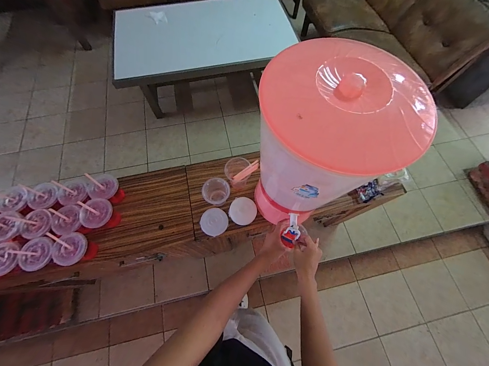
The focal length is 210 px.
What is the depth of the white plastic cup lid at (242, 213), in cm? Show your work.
Edges: (243, 196), (243, 226)
True size: about 10.4 cm
Size in pixels = 226 - 196 = 30 px
Distance = focal length * true size / size in pixels = 210 * 10.4 / 30 = 72.8 cm
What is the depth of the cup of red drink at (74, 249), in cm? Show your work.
Edges: (52, 259), (96, 245)
True size: about 14.4 cm
Size in pixels = sqrt((96 - 52)^2 + (259 - 245)^2) = 46 px
Distance = focal length * true size / size in pixels = 210 * 14.4 / 46 = 65.7 cm
